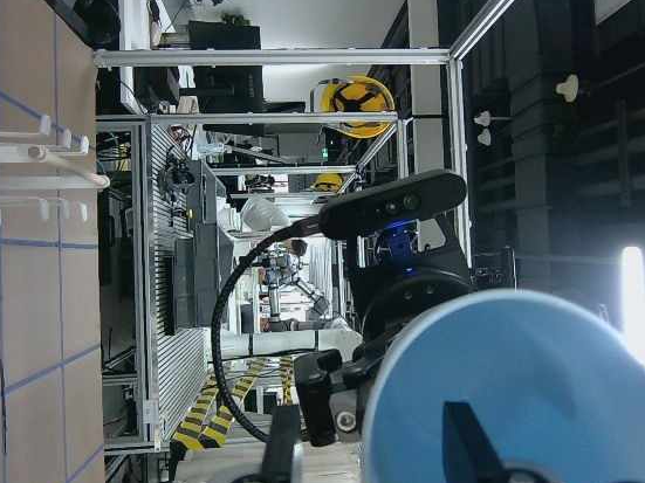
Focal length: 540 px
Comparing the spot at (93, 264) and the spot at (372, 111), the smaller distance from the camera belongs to the spot at (93, 264).
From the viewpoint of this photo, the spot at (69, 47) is 1.184 m away.
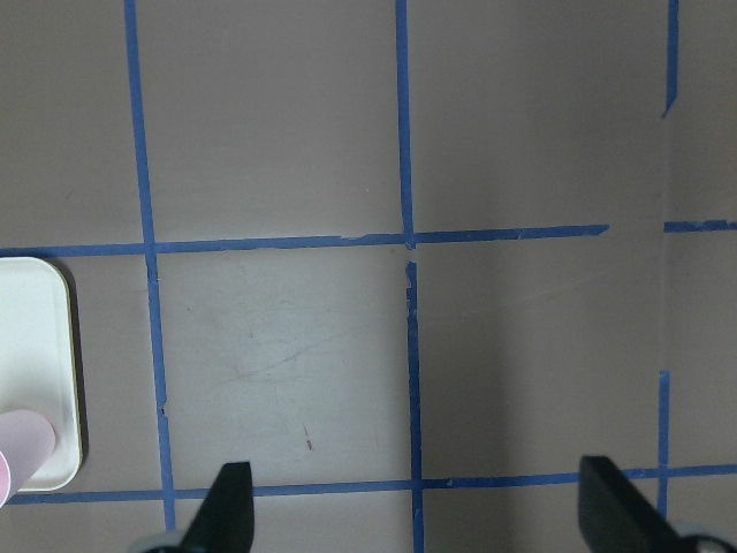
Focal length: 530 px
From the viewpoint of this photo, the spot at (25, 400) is 0.506 m away.
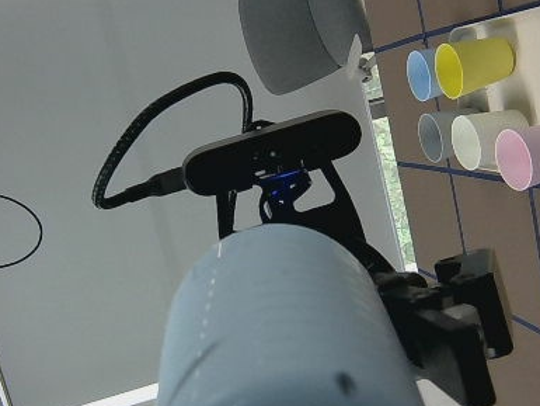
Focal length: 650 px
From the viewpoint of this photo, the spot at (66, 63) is 2.373 m away.
